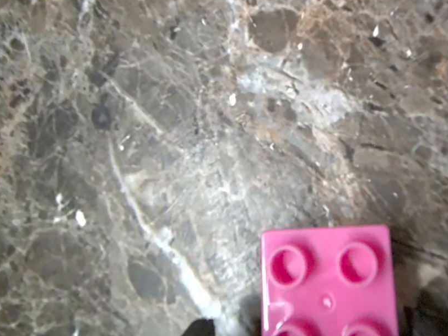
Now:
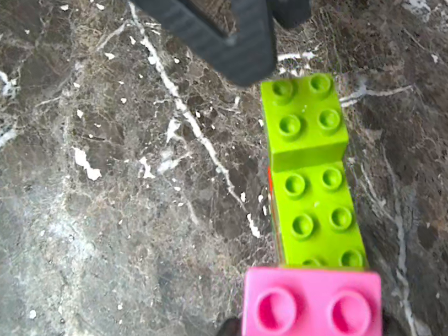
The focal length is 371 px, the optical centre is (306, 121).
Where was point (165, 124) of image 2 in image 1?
out of view
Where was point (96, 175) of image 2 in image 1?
out of view
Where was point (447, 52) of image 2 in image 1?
out of view
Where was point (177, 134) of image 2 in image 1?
out of view
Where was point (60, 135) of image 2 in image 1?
out of view
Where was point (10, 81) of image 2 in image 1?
out of view
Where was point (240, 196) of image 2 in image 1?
out of view
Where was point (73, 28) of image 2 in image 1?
out of view
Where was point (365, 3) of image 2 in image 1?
out of view
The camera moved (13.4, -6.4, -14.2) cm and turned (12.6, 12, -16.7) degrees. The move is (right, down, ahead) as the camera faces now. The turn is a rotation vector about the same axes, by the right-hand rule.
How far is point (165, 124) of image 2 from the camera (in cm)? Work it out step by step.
Match in image 1: out of view, so can't triangulate
Estimated depth ≈ 30.1 cm
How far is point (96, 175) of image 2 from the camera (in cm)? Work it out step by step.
Match in image 1: out of view, so can't triangulate
Estimated depth ≈ 27.9 cm
